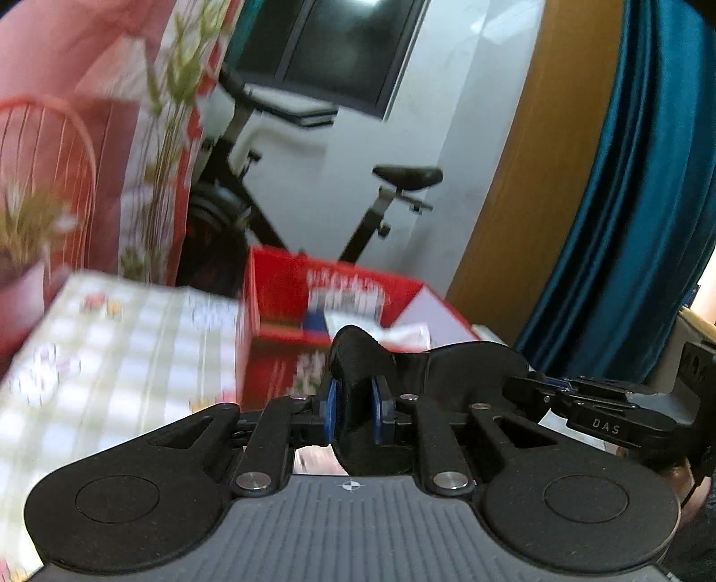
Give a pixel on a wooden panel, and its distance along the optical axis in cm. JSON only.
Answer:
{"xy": [528, 179], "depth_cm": 81.2}

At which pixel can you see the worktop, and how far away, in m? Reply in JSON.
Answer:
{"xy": [134, 340], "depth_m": 0.385}

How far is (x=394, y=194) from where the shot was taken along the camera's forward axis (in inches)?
44.52

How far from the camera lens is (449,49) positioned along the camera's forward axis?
114.1 centimetres

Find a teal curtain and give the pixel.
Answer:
[649,202]

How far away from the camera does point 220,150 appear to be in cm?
100.0

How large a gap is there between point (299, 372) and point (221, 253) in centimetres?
94.5

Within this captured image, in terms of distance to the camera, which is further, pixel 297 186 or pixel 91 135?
pixel 297 186

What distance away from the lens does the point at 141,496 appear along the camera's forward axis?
0.047 meters

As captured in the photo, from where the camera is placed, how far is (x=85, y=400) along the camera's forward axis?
268 mm

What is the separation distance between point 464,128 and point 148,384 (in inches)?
52.44

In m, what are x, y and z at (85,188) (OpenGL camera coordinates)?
(-0.467, 0.199, -0.422)

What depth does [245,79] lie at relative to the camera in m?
1.240

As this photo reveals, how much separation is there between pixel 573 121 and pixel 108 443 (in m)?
1.229

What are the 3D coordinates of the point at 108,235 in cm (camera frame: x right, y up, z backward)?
(-51.2, 13.9, -55.7)

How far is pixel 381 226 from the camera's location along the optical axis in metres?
1.196

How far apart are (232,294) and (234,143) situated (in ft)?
1.847

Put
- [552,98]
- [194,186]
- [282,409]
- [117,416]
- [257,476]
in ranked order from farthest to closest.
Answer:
[194,186]
[552,98]
[117,416]
[282,409]
[257,476]

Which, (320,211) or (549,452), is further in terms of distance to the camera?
(320,211)

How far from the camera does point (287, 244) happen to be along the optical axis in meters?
1.438
